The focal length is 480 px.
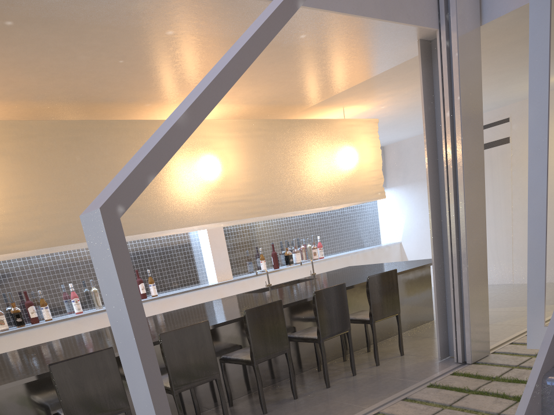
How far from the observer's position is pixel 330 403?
5.64 feet

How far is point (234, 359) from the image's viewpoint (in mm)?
1822

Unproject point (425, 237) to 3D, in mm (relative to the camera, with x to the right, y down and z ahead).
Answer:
(1286, 244, 4355)

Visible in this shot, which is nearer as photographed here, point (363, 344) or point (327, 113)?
point (363, 344)

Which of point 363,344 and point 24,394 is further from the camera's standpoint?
point 363,344

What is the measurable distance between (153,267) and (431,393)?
2.16m

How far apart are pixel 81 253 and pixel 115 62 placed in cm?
159

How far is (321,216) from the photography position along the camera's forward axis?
428 cm

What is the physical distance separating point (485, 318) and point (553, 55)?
139 cm

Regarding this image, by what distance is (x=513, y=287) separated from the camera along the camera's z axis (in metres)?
3.57

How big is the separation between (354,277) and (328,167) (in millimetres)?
578

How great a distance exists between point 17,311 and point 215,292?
1213mm

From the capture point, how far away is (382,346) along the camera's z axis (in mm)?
2484

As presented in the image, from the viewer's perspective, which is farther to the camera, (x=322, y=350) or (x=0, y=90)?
(x=322, y=350)

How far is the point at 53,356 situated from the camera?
1.71 metres

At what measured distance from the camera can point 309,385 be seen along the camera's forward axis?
2.00 meters

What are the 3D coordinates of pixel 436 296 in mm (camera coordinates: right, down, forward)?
(679, 356, 2052)

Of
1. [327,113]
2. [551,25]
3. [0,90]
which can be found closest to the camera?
[0,90]

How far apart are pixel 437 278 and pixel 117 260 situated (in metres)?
2.01

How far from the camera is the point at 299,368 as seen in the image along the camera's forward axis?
2.22 m

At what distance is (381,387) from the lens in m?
1.81

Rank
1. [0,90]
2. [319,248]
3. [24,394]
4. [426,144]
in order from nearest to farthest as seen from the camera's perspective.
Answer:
[24,394] < [0,90] < [426,144] < [319,248]

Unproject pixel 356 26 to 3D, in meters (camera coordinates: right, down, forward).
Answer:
(0.25, -0.53, 1.87)
